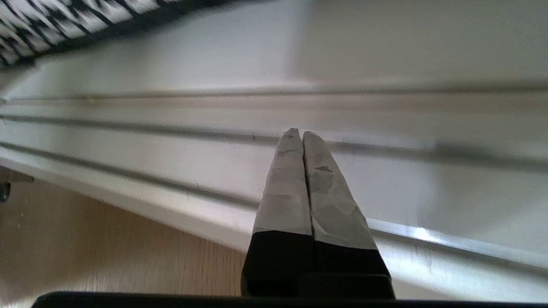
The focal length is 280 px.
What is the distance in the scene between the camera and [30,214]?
521mm

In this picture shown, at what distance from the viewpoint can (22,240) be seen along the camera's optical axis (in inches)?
20.78

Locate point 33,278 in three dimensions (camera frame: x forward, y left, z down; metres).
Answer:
(0.493, 0.436, 0.223)

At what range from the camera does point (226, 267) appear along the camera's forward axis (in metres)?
0.28

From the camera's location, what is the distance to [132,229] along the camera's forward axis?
364 millimetres

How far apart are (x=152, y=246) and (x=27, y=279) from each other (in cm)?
36.3

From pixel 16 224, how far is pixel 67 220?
0.20 metres

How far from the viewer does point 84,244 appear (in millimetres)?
420

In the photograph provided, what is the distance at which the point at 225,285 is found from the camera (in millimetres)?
280

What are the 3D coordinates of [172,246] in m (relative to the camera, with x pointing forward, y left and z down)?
(0.324, 0.122, 0.108)

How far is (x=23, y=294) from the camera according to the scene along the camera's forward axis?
50.6 cm

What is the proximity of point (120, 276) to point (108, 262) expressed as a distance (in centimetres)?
3.4

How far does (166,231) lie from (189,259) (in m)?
0.05

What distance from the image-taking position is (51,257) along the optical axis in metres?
0.47

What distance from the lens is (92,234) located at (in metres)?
0.41

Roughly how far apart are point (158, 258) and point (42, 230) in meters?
0.32

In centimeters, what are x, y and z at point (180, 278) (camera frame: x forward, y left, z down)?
(31.3, 10.9, 14.1)
